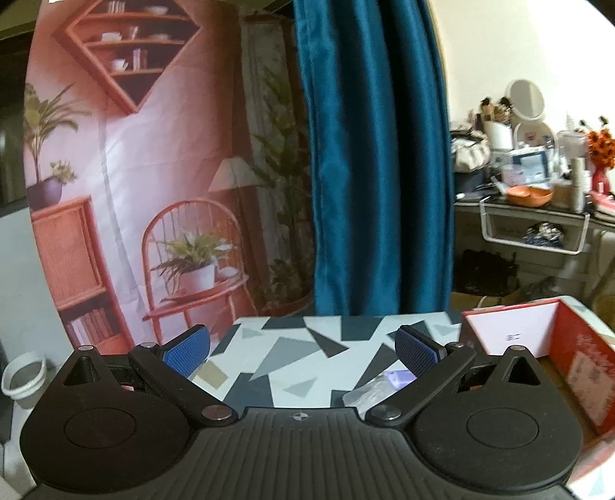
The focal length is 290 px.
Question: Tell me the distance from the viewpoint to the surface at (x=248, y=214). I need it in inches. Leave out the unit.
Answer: 44.9

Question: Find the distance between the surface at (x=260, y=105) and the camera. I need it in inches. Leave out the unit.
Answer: 43.2

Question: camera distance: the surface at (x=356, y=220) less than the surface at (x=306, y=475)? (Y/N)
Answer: N

